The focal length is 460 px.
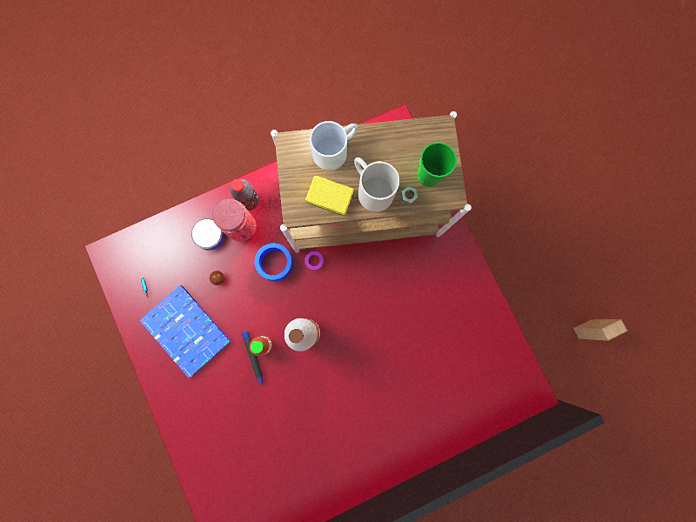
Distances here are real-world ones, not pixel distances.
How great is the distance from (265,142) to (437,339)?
4.185 feet

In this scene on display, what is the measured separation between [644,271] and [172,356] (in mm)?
1965

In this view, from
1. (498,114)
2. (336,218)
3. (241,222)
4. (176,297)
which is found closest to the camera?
(336,218)

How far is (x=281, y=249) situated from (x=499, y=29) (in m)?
1.680

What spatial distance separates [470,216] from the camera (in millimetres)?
2053

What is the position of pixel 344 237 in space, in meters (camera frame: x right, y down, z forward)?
(-0.009, -0.067, 1.283)

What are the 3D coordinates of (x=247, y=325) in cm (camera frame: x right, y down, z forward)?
(-27.6, 17.8, 126.2)

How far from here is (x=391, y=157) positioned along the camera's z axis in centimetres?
101.3

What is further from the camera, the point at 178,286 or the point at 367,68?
the point at 367,68

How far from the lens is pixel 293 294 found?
1.276 m

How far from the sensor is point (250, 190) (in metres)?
1.200

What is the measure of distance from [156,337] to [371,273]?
61.0 centimetres

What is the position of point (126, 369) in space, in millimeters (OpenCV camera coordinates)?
(-937, 458, 1941)

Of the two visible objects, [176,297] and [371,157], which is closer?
[371,157]

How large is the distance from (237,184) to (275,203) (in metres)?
0.167

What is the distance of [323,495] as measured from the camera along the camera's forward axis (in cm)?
120.7

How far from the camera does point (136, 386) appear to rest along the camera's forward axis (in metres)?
1.932

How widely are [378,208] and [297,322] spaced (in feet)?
1.062

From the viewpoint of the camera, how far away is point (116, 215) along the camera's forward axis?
6.656 ft

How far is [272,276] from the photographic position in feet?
4.047

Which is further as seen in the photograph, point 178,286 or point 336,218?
point 178,286

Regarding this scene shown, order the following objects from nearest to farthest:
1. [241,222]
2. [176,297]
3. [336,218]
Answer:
[336,218] → [241,222] → [176,297]

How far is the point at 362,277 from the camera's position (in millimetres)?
1285
